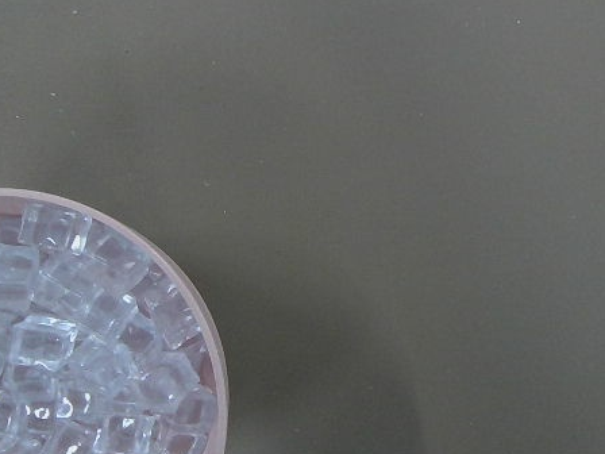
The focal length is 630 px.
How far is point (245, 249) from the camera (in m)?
0.37
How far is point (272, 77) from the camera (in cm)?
36.9
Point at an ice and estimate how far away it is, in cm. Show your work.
Pixel: (43, 341)
Opposite edges: (12, 336), (72, 347)
Apparent span = √((72 - 12)² + (347 - 336)²) = 61 px
Actual span ≈ 2.9 cm
Depth = focal length × actual span / apparent span = 630 × 2.9 / 61 = 30.0 cm
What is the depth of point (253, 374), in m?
0.37
